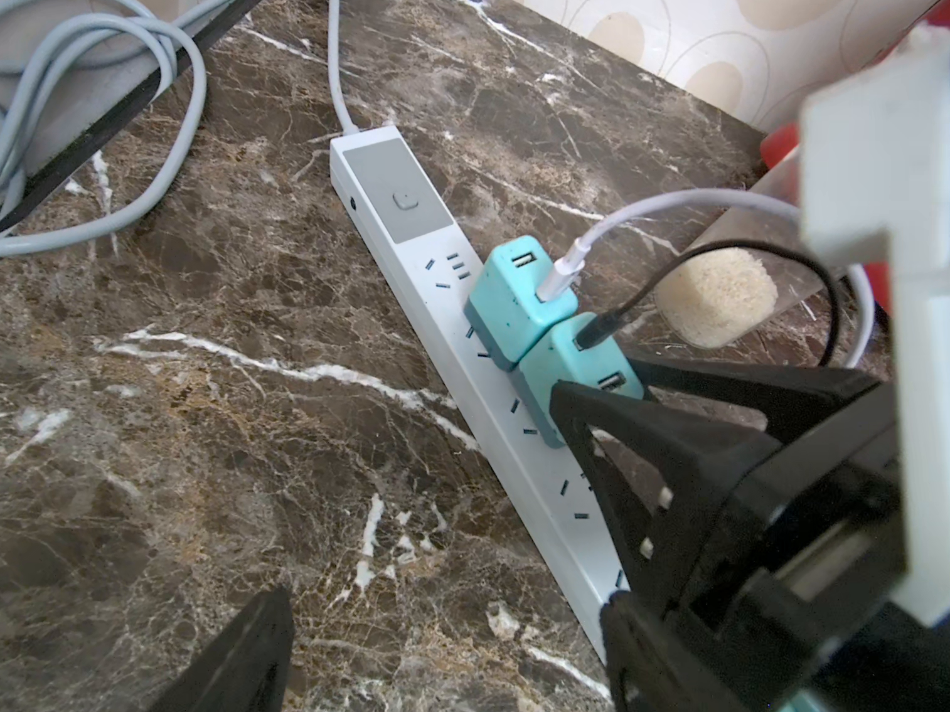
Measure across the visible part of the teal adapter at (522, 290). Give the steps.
Actual size ≈ 4.7 cm
Opposite edges: (476, 333), (551, 265)
Apparent size = √((551 − 476)² + (333 − 265)²) = 101 px
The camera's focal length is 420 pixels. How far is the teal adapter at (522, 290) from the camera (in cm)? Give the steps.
Distance from the camera = focal length × actual size ÷ apparent size = 420 × 4.7 ÷ 101 = 19.5 cm
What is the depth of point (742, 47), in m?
0.414
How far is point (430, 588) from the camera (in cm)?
19.5
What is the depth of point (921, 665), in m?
0.079
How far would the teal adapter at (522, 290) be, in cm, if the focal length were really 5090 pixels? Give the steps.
Distance from the camera = focal length × actual size ÷ apparent size = 5090 × 4.7 ÷ 101 = 236.9 cm
